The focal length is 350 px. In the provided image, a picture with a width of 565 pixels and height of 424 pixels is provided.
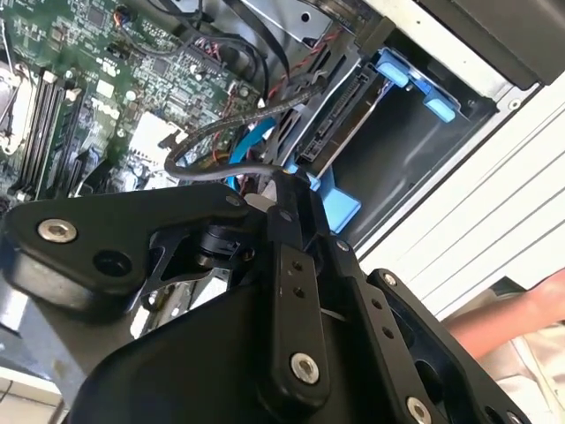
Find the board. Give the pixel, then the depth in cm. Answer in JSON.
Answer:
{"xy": [107, 88], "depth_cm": 31.4}

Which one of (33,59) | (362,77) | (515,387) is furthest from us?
(515,387)

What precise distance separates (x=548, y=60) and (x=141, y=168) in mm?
330

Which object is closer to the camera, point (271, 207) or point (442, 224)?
point (271, 207)

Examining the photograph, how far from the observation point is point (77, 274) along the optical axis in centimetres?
6.5

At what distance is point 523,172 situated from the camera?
0.36m

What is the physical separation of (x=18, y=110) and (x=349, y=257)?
1.178 ft

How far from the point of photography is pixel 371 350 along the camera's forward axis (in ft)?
0.25

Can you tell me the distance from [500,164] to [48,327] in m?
0.40

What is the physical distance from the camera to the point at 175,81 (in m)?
0.31

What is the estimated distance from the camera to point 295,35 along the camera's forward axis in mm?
213

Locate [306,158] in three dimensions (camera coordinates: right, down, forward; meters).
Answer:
(0.015, -0.030, 0.201)

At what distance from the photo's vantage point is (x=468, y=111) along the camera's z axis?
0.18m

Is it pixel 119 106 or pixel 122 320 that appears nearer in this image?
pixel 122 320

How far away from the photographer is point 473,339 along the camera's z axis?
63.3cm

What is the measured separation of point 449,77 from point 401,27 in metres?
0.04

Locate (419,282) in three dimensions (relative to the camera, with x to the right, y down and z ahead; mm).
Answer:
(181, 94, 457)

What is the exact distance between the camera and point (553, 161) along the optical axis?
350mm

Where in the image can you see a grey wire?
[214, 172]
